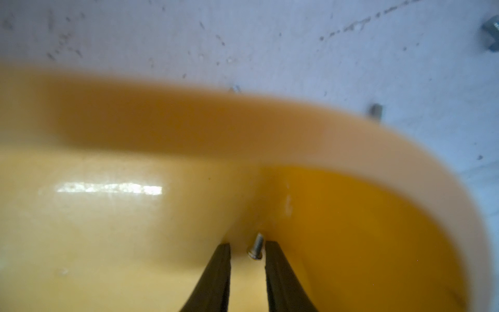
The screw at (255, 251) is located 0.5 cm from the end effector's fingertips.
